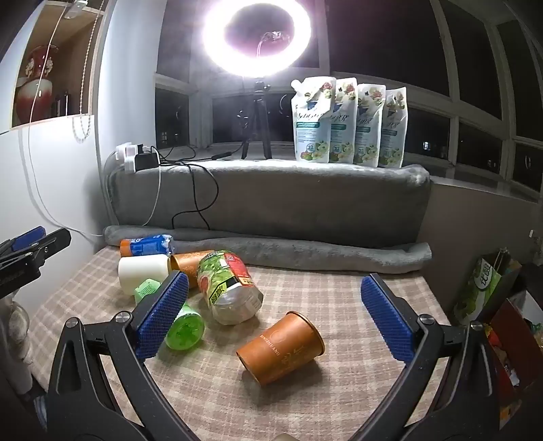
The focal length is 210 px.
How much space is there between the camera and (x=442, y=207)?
363mm

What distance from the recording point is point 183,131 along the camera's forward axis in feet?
3.463

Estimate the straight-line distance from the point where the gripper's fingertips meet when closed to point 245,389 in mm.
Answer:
178

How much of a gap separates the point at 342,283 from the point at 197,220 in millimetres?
342

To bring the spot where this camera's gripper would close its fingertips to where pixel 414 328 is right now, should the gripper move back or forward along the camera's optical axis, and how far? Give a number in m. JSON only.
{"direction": "back", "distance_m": 0.073}

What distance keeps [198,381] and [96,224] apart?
22.21 inches

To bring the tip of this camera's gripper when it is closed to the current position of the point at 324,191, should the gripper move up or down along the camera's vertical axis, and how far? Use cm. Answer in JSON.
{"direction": "up", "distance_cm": 8.1}

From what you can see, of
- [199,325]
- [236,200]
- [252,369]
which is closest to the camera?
[252,369]

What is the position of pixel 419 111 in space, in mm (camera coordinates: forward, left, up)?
(911, -878, 620)

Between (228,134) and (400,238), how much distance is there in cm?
108.2

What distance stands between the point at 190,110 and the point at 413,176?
3.751 ft

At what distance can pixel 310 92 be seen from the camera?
0.445 m

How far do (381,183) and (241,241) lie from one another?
307mm

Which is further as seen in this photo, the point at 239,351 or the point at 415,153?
the point at 415,153

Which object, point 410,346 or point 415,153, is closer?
point 410,346

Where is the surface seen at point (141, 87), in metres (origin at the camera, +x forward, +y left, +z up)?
(0.565, 0.497, 0.483)

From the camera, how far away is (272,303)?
327mm

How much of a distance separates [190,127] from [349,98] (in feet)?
3.094

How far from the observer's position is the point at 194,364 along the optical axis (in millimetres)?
208

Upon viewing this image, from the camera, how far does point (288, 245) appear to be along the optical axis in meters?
0.410

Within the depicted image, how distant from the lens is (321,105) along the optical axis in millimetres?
439

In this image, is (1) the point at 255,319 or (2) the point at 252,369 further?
(1) the point at 255,319

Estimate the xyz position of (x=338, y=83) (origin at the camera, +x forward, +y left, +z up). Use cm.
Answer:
(41.8, -16.0, 31.9)

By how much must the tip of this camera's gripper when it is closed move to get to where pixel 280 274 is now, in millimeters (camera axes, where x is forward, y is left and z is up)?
(270, -13, -80)

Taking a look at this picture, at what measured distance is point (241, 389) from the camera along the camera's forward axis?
179 mm

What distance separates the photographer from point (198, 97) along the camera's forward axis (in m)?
1.016

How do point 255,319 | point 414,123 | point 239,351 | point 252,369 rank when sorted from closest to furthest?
point 252,369 → point 239,351 → point 255,319 → point 414,123
